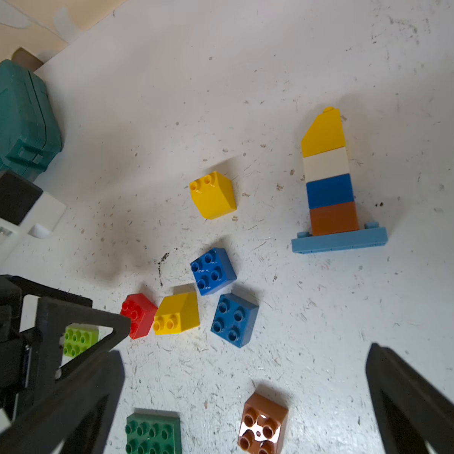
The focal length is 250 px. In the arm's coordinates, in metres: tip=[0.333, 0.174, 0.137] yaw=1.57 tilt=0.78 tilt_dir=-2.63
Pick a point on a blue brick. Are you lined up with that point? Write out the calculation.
Blue brick: pixel (232, 325)
Where the gripper would land if lowered straight down: (311, 318)
Error right in the picture ≈ -0.063 m
Error up in the picture ≈ -0.008 m
Picture right, in the arm's axes = (cos(yaw), sin(yaw)) = (cos(1.57), sin(1.57)) = (0.001, 1.000)
Picture up, in the arm's axes = (-sin(yaw), cos(yaw)) = (-1.000, 0.001)
Move = error right × picture right + error up × picture up = -0.063 × (0.001, 1.000) + (-0.008) × (-1.000, 0.001) = (0.008, -0.063) m
Target = tip + move = (0.333, 0.174) + (0.008, -0.063) = (0.341, 0.111) m
Length of the move = √(0.008² + (-0.063)²) = 0.064 m
Lined up (within 0.02 m)? 0.064 ≥ 0.02, so no
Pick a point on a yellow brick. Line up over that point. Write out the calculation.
Yellow brick: pixel (177, 314)
Where the gripper would land if lowered straight down: (311, 318)
Error right in the picture ≈ -0.115 m
Error up in the picture ≈ -0.002 m
Picture right, in the arm's axes = (cos(yaw), sin(yaw)) = (cos(1.57), sin(1.57)) = (0.001, 1.000)
Picture up, in the arm's axes = (-sin(yaw), cos(yaw)) = (-1.000, 0.001)
Move = error right × picture right + error up × picture up = -0.115 × (0.001, 1.000) + (-0.002) × (-1.000, 0.001) = (0.002, -0.115) m
Target = tip + move = (0.333, 0.174) + (0.002, -0.115) = (0.335, 0.059) m
Length of the move = √(0.002² + (-0.115)²) = 0.115 m
Lined up before moving (within 0.02 m)? 0.115 ≥ 0.02, so no
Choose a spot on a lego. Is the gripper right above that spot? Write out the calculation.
Lego: pixel (212, 193)
Where the gripper would land if lowered straight down: (311, 318)
Error right in the picture ≈ -0.080 m
Error up in the picture ≈ 0.102 m
Picture right, in the arm's axes = (cos(yaw), sin(yaw)) = (cos(1.57), sin(1.57)) = (0.001, 1.000)
Picture up, in the arm's axes = (-sin(yaw), cos(yaw)) = (-1.000, 0.001)
Move = error right × picture right + error up × picture up = -0.080 × (0.001, 1.000) + 0.102 × (-1.000, 0.001) = (-0.102, -0.080) m
Target = tip + move = (0.333, 0.174) + (-0.102, -0.080) = (0.231, 0.094) m
Length of the move = √((-0.102)² + (-0.080)²) = 0.130 m
Lined up (within 0.02 m)? 0.130 ≥ 0.02, so no
